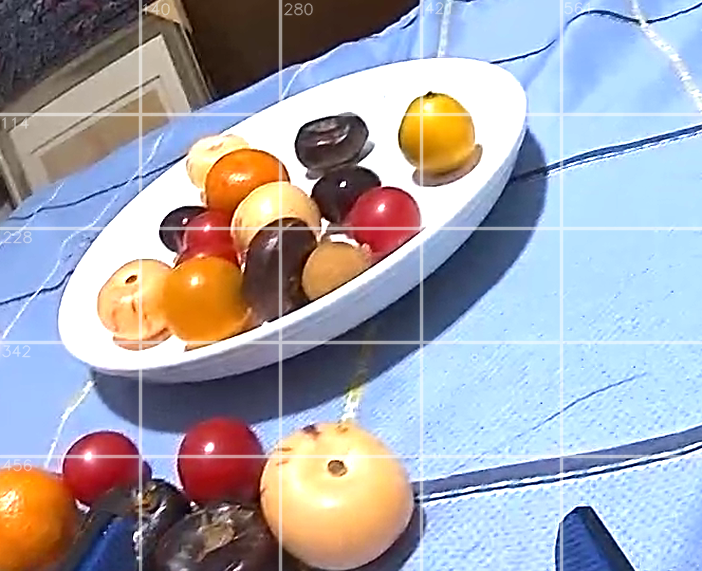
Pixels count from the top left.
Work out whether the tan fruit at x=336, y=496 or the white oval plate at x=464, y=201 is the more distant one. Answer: the white oval plate
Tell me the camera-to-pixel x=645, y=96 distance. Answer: 30.5 centimetres
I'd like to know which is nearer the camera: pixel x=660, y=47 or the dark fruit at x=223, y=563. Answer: the dark fruit at x=223, y=563
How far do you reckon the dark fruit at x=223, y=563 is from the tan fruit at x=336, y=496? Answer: 3.9 centimetres
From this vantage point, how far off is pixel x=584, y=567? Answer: 9.8 centimetres
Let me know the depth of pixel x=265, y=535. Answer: 17.0 centimetres
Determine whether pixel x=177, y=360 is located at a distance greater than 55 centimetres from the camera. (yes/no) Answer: no
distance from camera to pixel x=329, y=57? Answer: 58.1 centimetres
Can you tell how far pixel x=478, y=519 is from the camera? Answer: 16.7 centimetres
